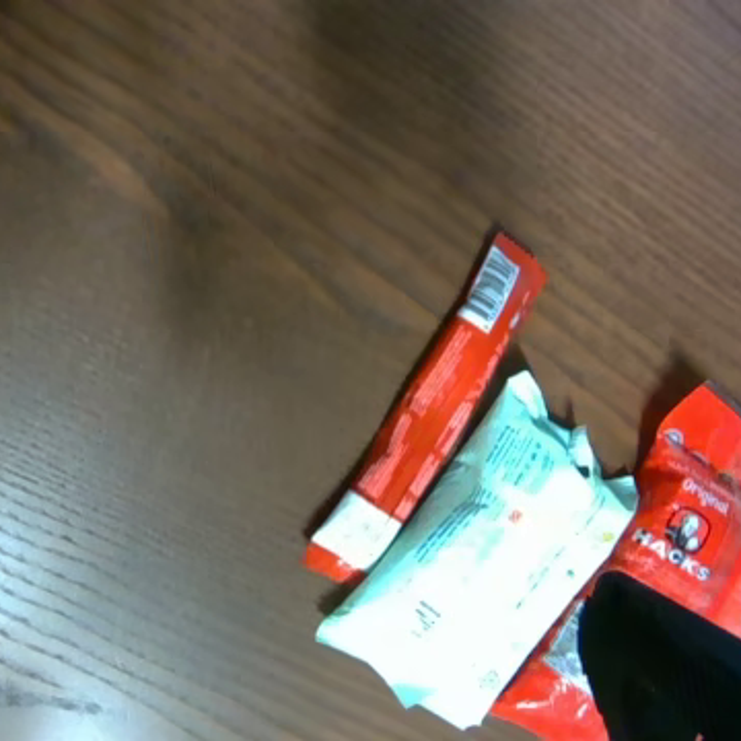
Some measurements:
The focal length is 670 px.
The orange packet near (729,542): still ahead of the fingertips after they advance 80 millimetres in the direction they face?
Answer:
yes
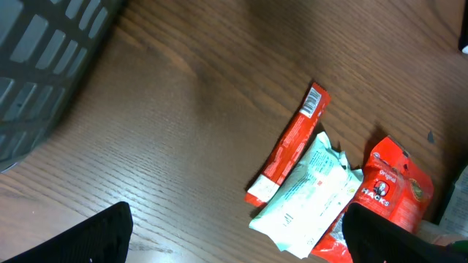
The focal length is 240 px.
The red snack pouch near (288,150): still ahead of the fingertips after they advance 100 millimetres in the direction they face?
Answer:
yes
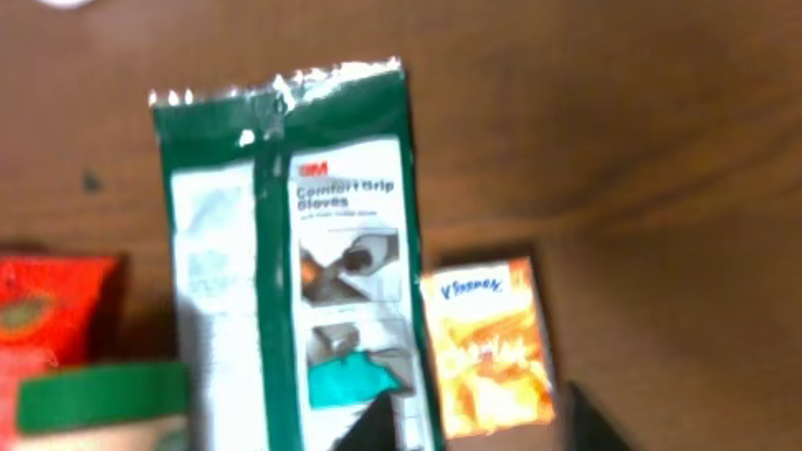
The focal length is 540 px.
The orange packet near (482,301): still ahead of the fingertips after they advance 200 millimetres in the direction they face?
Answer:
no
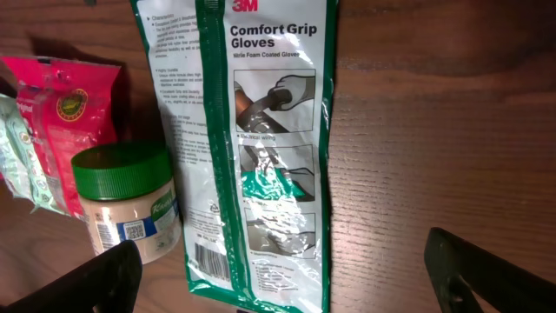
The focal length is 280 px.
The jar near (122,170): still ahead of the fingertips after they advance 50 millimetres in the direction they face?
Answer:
yes
